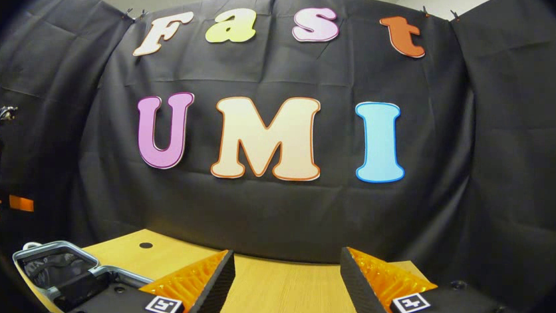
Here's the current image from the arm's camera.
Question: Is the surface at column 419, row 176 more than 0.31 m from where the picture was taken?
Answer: yes

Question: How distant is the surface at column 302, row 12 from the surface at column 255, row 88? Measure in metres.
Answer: Close to 0.498 m.

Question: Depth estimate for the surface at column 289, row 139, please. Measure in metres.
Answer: 0.706 m, roughly.

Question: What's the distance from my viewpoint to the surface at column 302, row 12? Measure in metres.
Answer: The depth is 0.756 m.

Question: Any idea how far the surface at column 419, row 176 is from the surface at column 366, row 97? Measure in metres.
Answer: Around 0.377 m.

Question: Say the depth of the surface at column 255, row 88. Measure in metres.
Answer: It's 0.733 m away.

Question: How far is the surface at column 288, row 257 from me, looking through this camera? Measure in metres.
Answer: Around 0.697 m.

